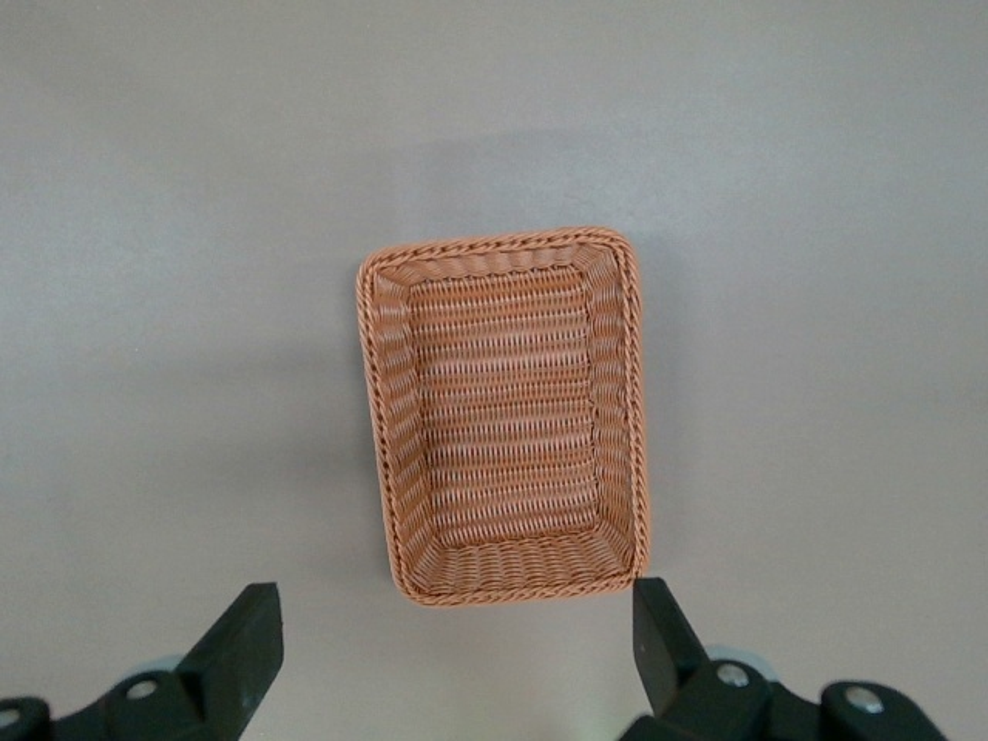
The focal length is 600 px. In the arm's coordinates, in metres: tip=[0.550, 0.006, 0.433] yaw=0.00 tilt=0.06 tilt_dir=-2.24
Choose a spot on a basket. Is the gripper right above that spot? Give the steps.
Basket: pixel (502, 340)
Going straight down, the gripper lands at: (498, 362)
Error right in the image ≈ 0.004 m
Error up in the image ≈ 0.021 m
Image right, in the arm's axes = (cos(yaw), sin(yaw)) = (cos(0.00), sin(0.00)) = (1.000, 0.000)
Image up, in the arm's axes = (-sin(yaw), cos(yaw)) = (0.000, 1.000)
Move = error right * image right + error up * image up = 0.004 * (1.000, 0.000) + 0.021 * (0.000, 1.000) = (0.004, 0.021) m
New position = tip + move = (0.550, 0.006) + (0.004, 0.021) = (0.554, 0.027) m
Length of the move = sqrt(0.004^2 + 0.021^2) = 0.021 m
Lined up (within 0.02 m)? 0.021 >= 0.02, so no
